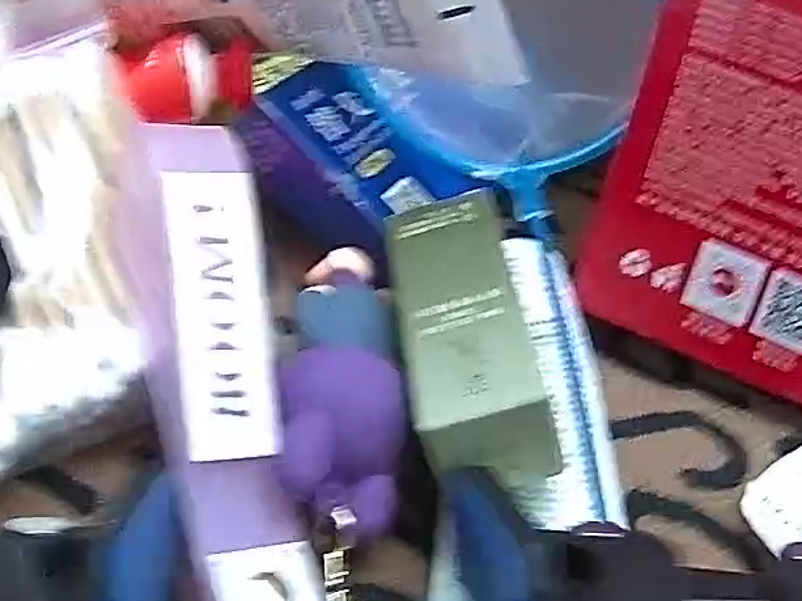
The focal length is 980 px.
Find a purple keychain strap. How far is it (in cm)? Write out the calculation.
Pixel: (203, 282)
Opposite edges: (156, 417), (275, 396)
Span in the image = √((275 − 156)² + (417 − 396)²) = 121 px
Real span ≈ 2.0 cm
Depth = focal length × real span ÷ span in the image = 980 × 2.0 ÷ 121 = 16.2 cm
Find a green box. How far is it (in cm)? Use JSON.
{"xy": [479, 400], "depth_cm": 16.0}
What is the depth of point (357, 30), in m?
0.207
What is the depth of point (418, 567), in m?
0.164
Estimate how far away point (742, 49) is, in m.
0.196
